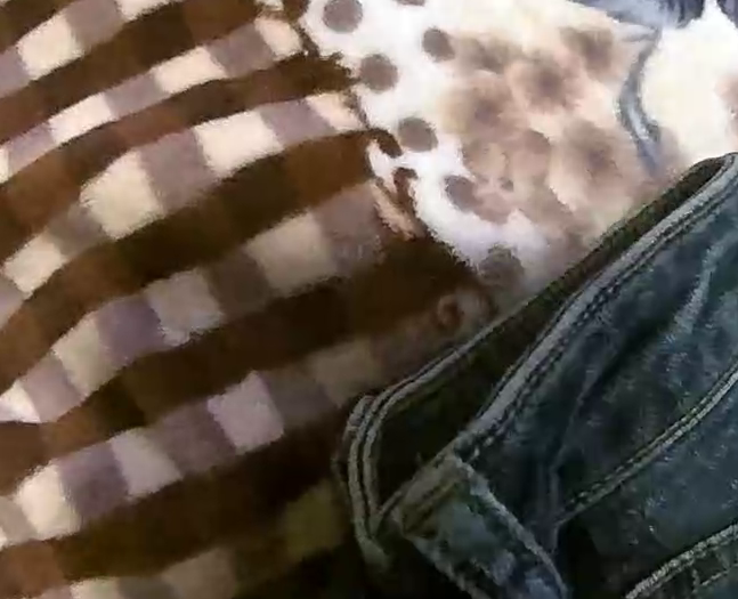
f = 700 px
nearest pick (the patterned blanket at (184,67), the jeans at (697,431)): the jeans
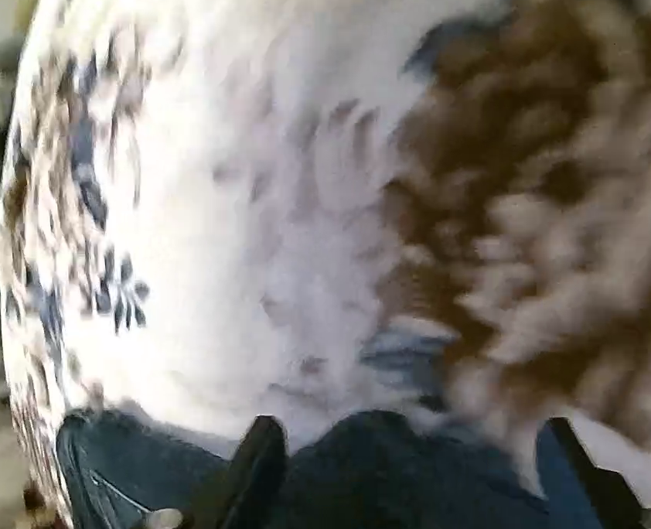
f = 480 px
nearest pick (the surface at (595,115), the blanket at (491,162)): the surface at (595,115)
